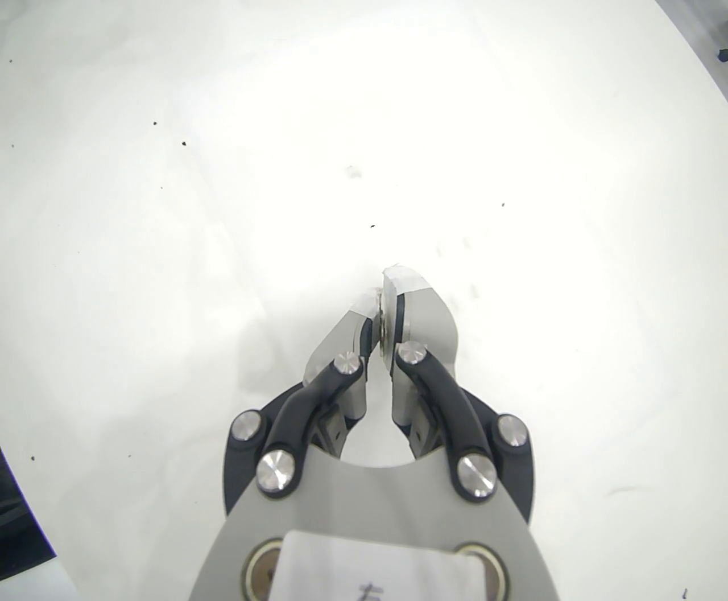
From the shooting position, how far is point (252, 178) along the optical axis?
0.481 feet

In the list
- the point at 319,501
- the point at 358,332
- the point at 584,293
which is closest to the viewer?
the point at 319,501

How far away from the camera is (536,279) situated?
0.151 metres

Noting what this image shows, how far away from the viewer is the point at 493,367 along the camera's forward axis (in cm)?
14.3

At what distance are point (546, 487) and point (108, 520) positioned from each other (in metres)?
0.233

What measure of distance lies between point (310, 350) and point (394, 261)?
6.4cm

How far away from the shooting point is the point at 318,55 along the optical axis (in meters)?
0.158

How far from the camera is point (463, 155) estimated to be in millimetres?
156

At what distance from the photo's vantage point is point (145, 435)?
12.8 centimetres

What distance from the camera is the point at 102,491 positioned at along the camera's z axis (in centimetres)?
12.3

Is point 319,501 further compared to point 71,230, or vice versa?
point 71,230

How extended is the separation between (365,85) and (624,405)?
0.239m

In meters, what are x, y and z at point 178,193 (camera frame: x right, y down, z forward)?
(-0.101, -0.049, 0.144)

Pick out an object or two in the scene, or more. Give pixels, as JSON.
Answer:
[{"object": "key", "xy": [385, 319]}]

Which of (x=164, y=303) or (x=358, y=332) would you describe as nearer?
(x=358, y=332)

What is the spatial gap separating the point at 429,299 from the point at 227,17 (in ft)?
0.700

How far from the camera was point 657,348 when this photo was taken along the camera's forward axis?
15.2 centimetres

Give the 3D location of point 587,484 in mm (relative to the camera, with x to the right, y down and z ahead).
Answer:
(124, 112, 140)
